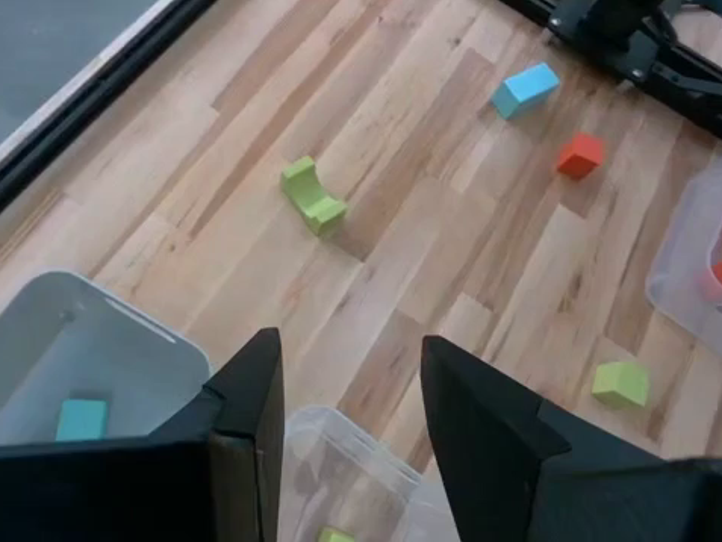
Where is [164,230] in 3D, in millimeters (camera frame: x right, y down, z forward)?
(-170, -35, 414)

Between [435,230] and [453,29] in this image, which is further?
[453,29]

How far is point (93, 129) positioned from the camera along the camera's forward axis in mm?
427

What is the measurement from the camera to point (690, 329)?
0.493m

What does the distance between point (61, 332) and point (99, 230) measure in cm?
9.0

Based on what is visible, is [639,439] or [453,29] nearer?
[639,439]

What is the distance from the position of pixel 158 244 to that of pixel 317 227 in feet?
0.450

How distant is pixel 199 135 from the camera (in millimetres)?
448

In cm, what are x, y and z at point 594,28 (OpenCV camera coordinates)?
(26.2, -27.4, 56.5)

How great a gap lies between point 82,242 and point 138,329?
104mm

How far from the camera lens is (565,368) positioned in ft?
1.502

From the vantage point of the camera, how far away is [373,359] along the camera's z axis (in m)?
0.421

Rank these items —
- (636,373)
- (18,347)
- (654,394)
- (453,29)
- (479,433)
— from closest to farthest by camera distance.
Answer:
(479,433) → (18,347) → (636,373) → (654,394) → (453,29)

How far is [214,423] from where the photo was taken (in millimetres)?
62

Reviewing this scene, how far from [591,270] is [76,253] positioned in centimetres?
47.5

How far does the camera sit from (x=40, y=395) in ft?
1.149

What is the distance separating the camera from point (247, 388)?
0.073 meters

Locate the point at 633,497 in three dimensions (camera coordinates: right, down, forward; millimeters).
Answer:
(24, 20, 44)

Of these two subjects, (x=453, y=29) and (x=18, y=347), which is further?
(x=453, y=29)

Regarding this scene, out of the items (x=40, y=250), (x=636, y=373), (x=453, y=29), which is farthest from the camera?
(x=453, y=29)

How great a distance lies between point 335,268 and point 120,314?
0.181 metres

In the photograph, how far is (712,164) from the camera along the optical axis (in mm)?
580

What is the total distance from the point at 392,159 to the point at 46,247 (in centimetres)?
31.9
